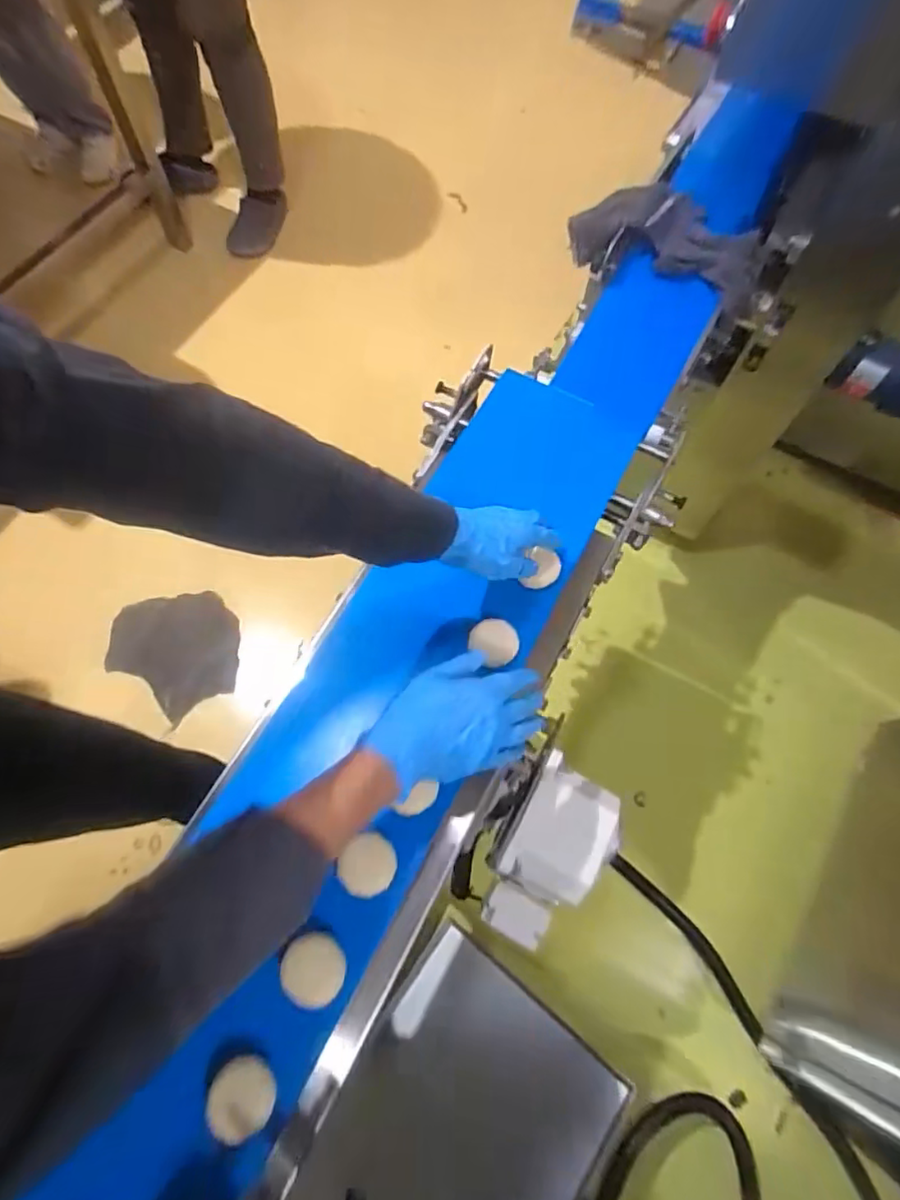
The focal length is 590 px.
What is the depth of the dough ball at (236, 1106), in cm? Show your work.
Edges: (240, 1054), (240, 1146)
True span ~ 7.2 cm
Apparent span = 1146 - 1054 = 92 px
Distance = focal length * true span / apparent span = 590 * 7.2 / 92 = 46.2 cm
